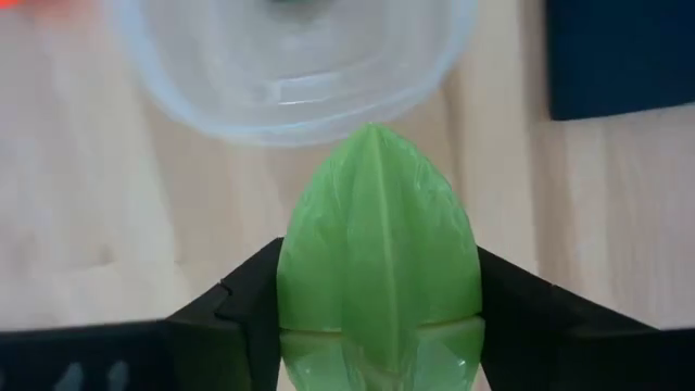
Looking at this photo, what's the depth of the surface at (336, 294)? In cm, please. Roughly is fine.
8 cm.
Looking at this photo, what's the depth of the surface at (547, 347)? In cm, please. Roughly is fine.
6 cm.
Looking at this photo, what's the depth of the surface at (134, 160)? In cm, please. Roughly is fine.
22 cm.
